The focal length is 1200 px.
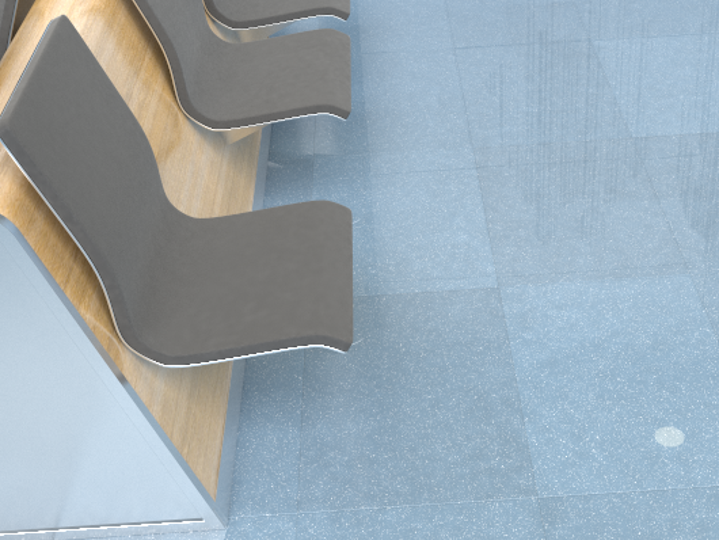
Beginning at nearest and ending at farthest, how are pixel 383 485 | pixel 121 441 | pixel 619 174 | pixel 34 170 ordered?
pixel 34 170 → pixel 121 441 → pixel 383 485 → pixel 619 174

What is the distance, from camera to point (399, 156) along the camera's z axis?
3670 millimetres

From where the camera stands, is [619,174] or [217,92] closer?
[217,92]

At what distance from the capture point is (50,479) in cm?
239

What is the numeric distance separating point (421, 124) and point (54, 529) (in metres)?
1.87

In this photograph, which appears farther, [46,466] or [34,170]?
[46,466]

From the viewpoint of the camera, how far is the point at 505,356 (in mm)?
2849

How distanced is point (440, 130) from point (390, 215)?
51 centimetres

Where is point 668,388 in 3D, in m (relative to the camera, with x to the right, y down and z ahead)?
(0.70, 0.27, 2.71)

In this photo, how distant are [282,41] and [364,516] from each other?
1.55 metres

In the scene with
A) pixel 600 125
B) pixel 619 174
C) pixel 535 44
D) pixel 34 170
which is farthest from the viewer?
pixel 535 44

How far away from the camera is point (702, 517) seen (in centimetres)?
239

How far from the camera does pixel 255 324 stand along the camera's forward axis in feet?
7.73

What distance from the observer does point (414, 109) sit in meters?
3.92

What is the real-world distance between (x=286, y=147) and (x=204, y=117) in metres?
0.68

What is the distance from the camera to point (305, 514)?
248 centimetres

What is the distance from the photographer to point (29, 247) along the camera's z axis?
2092 mm

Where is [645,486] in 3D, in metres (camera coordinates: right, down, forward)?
(0.59, 0.44, 2.47)

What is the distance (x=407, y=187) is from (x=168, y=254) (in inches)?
43.8

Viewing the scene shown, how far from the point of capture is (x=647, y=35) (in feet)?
14.0

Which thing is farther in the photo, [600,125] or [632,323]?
[600,125]

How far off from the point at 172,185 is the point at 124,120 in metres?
0.37

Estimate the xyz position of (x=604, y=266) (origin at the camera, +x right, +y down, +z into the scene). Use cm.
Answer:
(64, -1, 312)
